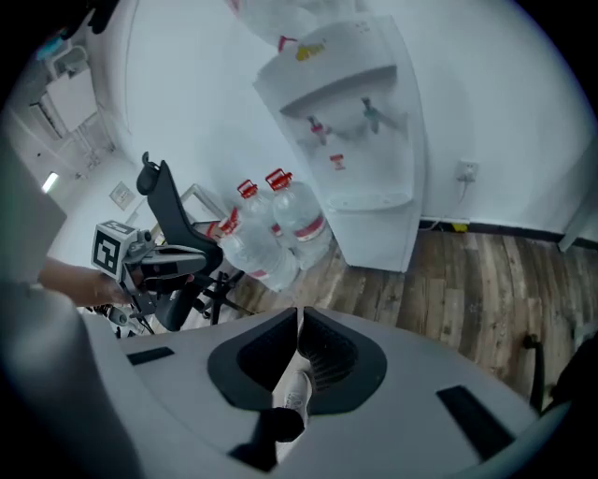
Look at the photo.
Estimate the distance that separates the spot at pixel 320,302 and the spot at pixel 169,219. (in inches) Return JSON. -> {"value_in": 39.6}
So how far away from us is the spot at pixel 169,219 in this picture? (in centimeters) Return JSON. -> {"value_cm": 67.6}
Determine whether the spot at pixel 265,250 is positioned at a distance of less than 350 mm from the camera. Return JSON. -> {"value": false}
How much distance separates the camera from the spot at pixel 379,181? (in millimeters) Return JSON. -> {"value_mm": 306}
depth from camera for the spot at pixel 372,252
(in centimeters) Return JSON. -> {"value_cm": 53.7}
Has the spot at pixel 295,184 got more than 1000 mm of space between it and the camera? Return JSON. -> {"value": false}
